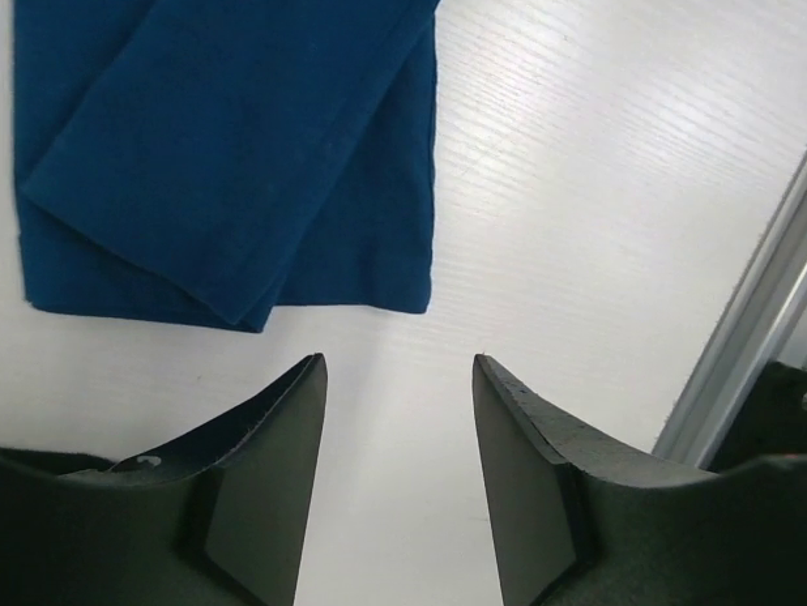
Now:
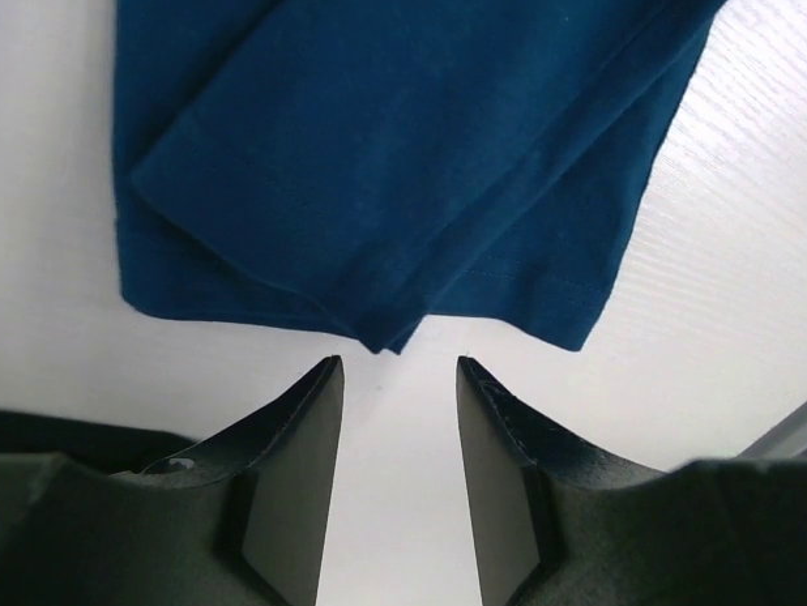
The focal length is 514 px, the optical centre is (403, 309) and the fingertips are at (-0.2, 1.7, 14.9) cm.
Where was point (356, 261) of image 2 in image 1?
[206, 244]
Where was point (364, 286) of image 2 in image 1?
[217, 266]
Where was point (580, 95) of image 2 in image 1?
[348, 99]
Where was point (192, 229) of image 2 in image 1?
[74, 224]
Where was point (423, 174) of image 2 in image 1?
[244, 165]
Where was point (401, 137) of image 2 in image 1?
[223, 136]
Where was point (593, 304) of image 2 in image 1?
[419, 269]
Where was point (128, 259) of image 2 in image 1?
[30, 264]
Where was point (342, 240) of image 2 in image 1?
[192, 226]
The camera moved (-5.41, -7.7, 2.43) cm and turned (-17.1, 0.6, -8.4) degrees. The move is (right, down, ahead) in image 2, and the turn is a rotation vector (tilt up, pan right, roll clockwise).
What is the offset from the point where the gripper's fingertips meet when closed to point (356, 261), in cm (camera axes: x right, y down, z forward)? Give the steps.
Match in image 1: (206, 244)
Lens distortion: small
Without the rotation = (206, 244) rotated by (17.1, -0.6, 8.4) degrees = (205, 44)
Parallax in y = 44 - 261 = -217 px
Pixels from centre = 44 - 309 = -265 px
Depth = (focal length * move down - pixels from centre * move ahead) / parallax = (514 * (-7.7) - (-265) * 2.43) / (-217) = (-3957.8 - (-643.95)) / (-217) = -3313.85 / (-217) = 15.3 cm
Right of the camera = (x - centre x) * depth / focal length = (356 - 403) * 15.3 / 514 = -1.4 cm
Down from the camera = (y - centre y) * depth / focal length = (261 - 309) * 15.3 / 514 = -1.4 cm
Offset = (right, down, depth) - fingertips = (-1.4, -1.4, 15.3) - (-0.2, 1.7, 14.9) = (-1.2, -3.1, 0.4) cm
Between the fingers? no
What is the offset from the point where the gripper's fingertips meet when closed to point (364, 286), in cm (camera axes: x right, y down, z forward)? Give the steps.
Match in image 1: (217, 266)
Lens distortion: small
Without the rotation = (217, 266) rotated by (17.1, -0.6, 8.4) degrees = (216, 72)
Parallax in y = 72 - 286 = -214 px
Pixels from centre = 72 - 309 = -237 px
Depth = (focal length * move down - pixels from centre * move ahead) / parallax = (514 * (-7.7) - (-237) * 2.43) / (-214) = (-3957.8 - (-575.91)) / (-214) = -3381.89 / (-214) = 15.8 cm
Right of the camera = (x - centre x) * depth / focal length = (364 - 403) * 15.8 / 514 = -1.2 cm
Down from the camera = (y - centre y) * depth / focal length = (286 - 309) * 15.8 / 514 = -0.7 cm
Offset = (right, down, depth) - fingertips = (-1.2, -0.7, 15.8) - (-0.2, 1.7, 14.9) = (-1.0, -2.4, 0.9) cm
Between the fingers? no
